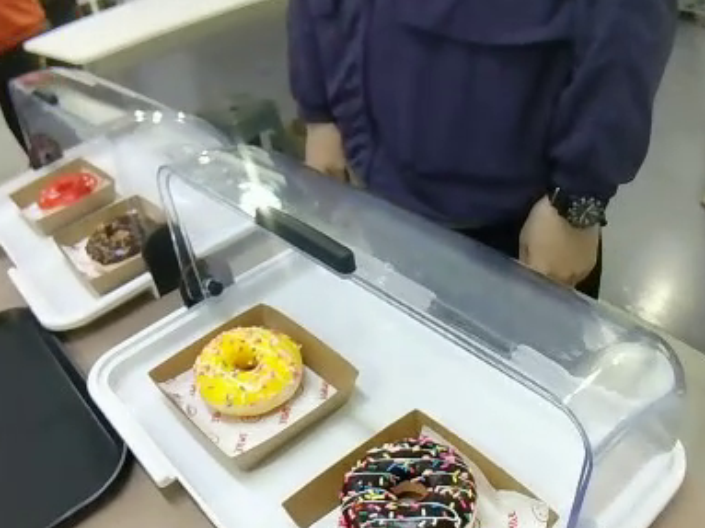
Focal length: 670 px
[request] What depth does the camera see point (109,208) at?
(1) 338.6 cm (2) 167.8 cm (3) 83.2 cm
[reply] (3)
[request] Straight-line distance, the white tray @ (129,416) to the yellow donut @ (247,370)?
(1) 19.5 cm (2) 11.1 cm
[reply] (2)
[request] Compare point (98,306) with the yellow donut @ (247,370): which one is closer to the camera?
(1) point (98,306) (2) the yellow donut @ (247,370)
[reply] (2)
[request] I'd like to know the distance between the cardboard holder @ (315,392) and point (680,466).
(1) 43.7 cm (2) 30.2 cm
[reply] (2)
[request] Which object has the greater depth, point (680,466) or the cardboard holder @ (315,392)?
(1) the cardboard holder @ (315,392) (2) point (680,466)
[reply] (1)
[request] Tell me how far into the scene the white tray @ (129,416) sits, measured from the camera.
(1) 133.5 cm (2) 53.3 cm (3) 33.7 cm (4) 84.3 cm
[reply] (2)
